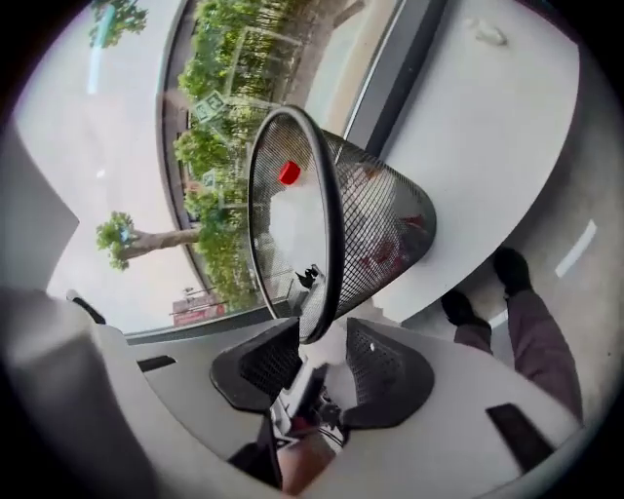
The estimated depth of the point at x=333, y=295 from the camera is 9.4 centimetres.
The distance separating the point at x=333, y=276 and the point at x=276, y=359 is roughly 6.4 centimetres.
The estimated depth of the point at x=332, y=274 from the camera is 9.0 centimetres.
